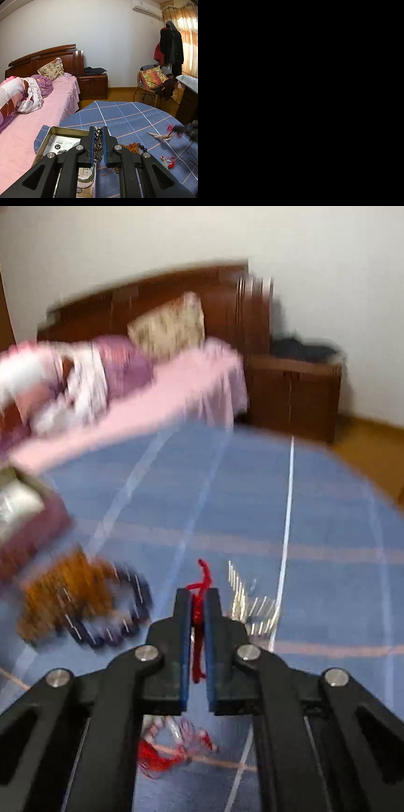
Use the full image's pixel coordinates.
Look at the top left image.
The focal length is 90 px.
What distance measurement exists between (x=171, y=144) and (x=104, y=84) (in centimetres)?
148.5

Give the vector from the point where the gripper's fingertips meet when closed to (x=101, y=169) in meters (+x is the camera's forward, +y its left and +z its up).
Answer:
(0.067, -0.010, -0.141)

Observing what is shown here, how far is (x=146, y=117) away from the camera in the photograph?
0.379 metres

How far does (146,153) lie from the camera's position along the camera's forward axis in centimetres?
6.2

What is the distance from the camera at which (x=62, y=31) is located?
56.26 inches

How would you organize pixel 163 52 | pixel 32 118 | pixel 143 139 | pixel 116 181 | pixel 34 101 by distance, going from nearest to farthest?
pixel 116 181 → pixel 143 139 → pixel 32 118 → pixel 34 101 → pixel 163 52

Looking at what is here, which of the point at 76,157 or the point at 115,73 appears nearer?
the point at 76,157

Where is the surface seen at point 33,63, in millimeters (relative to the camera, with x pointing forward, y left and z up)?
(1445, 1323, 753)

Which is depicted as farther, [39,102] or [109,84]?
[109,84]

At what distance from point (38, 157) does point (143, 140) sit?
0.330 meters

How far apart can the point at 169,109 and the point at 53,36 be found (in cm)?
276.0

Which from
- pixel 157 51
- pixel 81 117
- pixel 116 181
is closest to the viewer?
pixel 116 181

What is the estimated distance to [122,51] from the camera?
178.7 centimetres

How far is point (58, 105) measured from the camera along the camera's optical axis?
77.1 cm

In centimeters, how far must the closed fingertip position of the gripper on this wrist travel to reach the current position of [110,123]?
23.7

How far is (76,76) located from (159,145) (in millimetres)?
1621

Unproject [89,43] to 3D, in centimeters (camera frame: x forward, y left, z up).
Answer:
(164.6, 19.4, 112.1)

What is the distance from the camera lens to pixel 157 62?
6.364 feet

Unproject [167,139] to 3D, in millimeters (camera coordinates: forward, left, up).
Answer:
(254, -258, -145)

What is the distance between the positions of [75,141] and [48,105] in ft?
2.077

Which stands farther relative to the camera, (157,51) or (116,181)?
(157,51)

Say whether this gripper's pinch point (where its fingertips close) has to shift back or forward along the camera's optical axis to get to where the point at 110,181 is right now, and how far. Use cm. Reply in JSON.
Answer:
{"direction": "forward", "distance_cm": 3.4}

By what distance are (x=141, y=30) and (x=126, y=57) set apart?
0.839 metres

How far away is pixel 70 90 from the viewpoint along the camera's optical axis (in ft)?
3.690

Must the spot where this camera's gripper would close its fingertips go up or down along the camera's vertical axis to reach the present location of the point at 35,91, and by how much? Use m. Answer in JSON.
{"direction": "up", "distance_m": 0.124}

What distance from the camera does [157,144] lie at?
0.250 meters

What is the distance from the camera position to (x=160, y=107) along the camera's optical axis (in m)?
1.474
